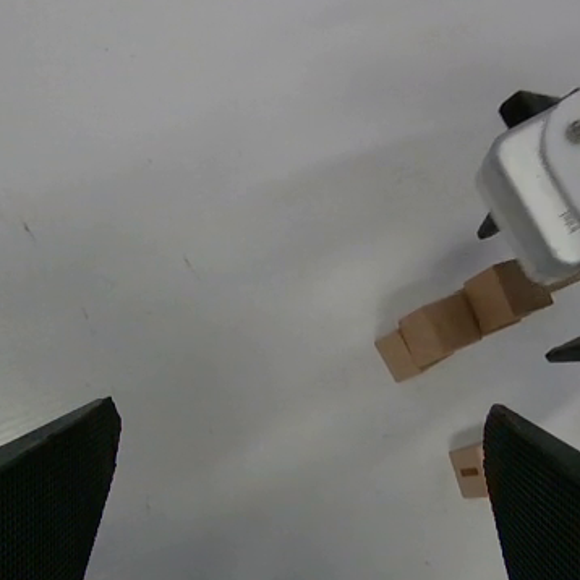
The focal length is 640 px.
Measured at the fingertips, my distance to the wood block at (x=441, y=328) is 20.9 cm.
